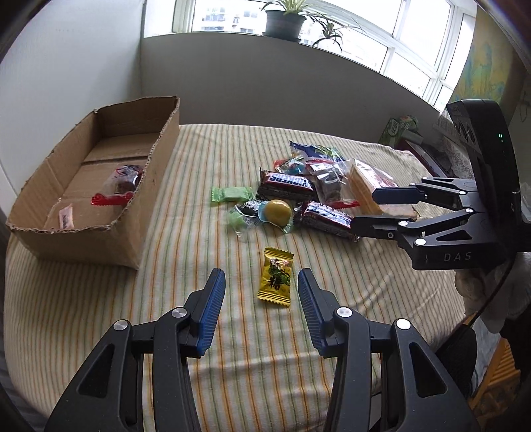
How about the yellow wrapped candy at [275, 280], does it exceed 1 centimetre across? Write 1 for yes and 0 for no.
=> 1
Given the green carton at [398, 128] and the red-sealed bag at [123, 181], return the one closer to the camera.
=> the red-sealed bag
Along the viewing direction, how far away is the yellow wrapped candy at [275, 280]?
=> 0.160 metres
